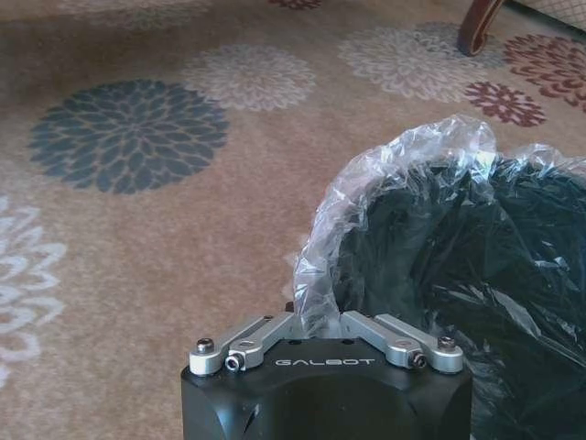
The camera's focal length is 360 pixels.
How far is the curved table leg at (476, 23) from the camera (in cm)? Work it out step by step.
Physical size ≈ 7.9 cm
Edge pixels: (464, 18), (487, 28)
Apparent size = √((487 - 464)² + (28 - 18)²) = 25 px
Distance from the camera = focal length · physical size / apparent size = 360 · 7.9 / 25 = 113.8 cm
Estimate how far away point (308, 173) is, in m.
0.707
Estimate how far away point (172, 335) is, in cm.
47.7
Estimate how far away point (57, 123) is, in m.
0.721
